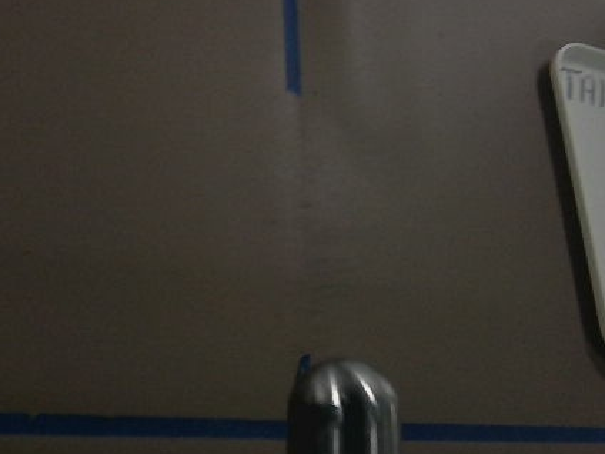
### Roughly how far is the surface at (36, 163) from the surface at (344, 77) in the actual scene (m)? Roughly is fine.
about 0.20m

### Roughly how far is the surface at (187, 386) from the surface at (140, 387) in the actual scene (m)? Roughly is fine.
about 0.02m

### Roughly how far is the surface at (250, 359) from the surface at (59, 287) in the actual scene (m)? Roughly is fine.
about 0.10m

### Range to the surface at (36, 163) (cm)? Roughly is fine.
about 33cm

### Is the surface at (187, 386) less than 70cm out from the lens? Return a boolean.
true

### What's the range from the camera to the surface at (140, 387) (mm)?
about 317mm

